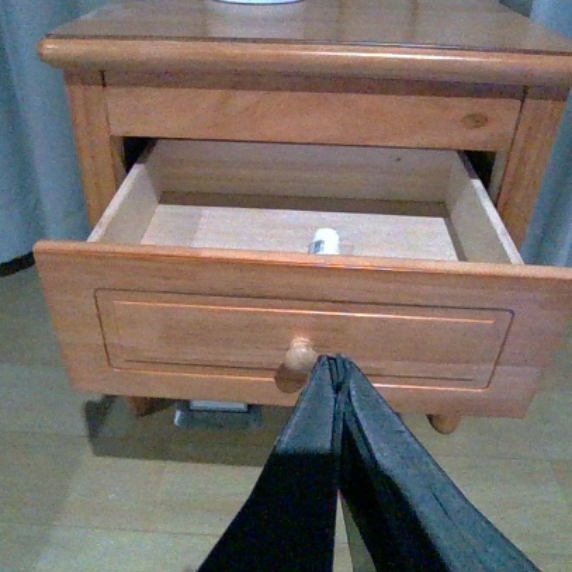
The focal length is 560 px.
I need to move sideways to line up with the drawer at pixel 183,328, and the move is 77mm left.
Along the tool axis, the drawer at pixel 183,328 sits beyond the tool tip by 246mm.
